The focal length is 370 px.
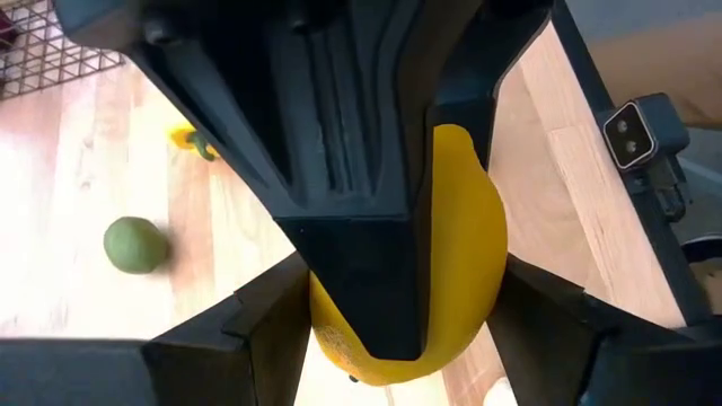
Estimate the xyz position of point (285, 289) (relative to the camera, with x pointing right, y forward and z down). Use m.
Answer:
(-0.017, 0.078, 0.018)

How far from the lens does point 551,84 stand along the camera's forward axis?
343 millimetres

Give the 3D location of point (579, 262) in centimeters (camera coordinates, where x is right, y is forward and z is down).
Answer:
(17.3, 29.2, 4.4)

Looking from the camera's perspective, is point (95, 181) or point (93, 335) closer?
point (93, 335)

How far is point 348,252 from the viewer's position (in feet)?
0.21

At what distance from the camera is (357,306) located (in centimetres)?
7.3

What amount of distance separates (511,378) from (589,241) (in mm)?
256

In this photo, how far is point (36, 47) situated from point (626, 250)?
717 millimetres

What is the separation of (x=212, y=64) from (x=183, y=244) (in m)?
0.35

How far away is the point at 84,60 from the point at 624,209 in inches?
24.31

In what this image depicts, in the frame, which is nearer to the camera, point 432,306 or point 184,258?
point 432,306

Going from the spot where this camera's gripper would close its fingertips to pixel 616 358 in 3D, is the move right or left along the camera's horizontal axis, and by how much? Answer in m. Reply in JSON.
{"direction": "right", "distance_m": 0.028}

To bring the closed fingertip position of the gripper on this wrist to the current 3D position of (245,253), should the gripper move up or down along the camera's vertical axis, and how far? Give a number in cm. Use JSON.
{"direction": "down", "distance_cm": 2.5}

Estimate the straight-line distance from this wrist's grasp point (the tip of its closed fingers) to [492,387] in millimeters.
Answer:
204

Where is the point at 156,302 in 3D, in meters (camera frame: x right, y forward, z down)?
(-0.198, 0.345, 0.091)

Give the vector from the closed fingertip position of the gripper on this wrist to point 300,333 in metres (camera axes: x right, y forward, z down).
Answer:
(-0.025, -0.022, 0.011)

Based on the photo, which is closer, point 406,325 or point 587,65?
point 406,325

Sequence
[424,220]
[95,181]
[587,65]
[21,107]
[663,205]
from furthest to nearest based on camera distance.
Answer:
[21,107]
[95,181]
[587,65]
[663,205]
[424,220]

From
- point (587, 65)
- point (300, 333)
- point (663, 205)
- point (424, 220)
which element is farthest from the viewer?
point (587, 65)

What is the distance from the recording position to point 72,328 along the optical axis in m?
0.35

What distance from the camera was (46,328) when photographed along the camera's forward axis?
357 mm

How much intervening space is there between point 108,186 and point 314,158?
43.2 centimetres

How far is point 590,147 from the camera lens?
0.32m

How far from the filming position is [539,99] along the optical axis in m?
0.34

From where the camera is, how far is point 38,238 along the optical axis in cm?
39.1

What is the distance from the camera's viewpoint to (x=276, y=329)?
72mm

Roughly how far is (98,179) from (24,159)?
0.378 ft
